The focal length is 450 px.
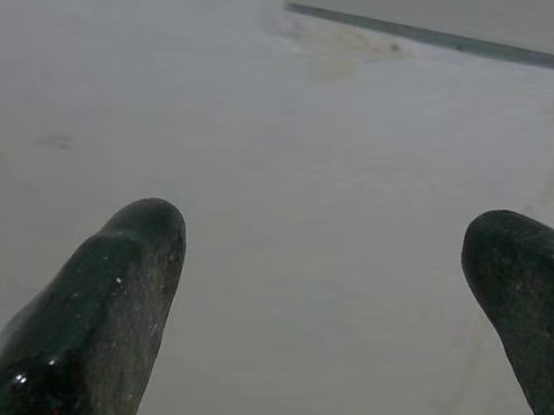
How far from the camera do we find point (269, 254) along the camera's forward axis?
0.424 m

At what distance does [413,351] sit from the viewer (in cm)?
47.1

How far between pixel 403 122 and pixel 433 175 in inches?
2.19

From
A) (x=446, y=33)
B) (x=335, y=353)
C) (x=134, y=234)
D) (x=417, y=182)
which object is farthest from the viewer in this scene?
(x=335, y=353)

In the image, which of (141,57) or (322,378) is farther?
(322,378)

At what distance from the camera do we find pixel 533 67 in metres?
0.316

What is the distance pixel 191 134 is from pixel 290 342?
24.6 centimetres

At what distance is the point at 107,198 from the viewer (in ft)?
1.331

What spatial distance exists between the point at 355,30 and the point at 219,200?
7.14 inches

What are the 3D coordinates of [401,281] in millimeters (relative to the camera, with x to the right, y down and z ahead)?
(119, 71, 428)

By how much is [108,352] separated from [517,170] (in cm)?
37.3

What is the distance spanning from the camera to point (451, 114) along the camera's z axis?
1.118ft

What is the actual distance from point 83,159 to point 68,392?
1.194 ft

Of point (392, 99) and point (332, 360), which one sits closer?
point (392, 99)

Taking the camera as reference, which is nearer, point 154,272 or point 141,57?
point 154,272

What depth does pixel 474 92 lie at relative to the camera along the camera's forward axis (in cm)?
33.0

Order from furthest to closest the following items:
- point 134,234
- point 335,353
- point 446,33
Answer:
1. point 335,353
2. point 446,33
3. point 134,234

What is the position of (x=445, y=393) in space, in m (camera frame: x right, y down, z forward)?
(0.188, 0.207, 0.498)

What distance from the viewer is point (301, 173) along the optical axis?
378 mm

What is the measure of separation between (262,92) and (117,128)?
0.408 feet

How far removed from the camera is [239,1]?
1.020 feet

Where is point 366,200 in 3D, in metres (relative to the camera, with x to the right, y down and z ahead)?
(0.078, -0.006, 0.386)

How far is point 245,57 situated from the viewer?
0.331m
